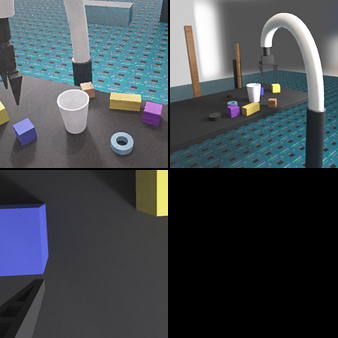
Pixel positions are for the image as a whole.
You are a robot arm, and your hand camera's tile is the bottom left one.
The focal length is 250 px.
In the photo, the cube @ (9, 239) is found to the left of the gripper.
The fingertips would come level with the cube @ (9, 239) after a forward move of 55mm.
